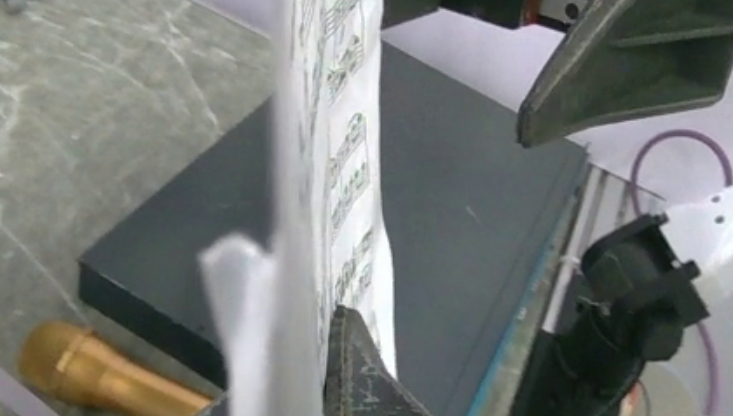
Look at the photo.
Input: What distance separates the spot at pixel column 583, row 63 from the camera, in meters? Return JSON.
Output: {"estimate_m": 0.203}
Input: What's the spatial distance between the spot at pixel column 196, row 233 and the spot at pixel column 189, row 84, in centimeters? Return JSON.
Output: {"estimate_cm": 24.7}
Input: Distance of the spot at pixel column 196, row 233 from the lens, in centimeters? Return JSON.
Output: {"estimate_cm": 56.5}
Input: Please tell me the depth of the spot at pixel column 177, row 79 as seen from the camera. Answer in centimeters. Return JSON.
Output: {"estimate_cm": 76.0}
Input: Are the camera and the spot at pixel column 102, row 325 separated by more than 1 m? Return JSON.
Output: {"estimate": false}
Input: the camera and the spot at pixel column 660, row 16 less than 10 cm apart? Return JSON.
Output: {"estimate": false}
